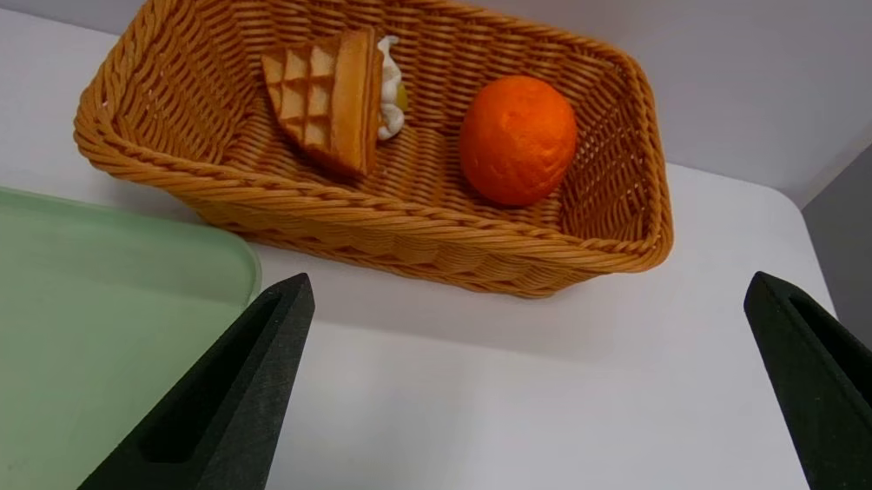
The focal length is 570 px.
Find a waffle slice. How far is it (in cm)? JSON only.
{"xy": [321, 71], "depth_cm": 33.3}
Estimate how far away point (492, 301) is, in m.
0.357
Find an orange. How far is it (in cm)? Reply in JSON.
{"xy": [518, 135], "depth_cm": 33.0}
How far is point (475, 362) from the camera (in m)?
0.330
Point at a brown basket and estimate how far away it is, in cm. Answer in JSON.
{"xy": [179, 132], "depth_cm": 31.2}
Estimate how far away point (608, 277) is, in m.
0.391
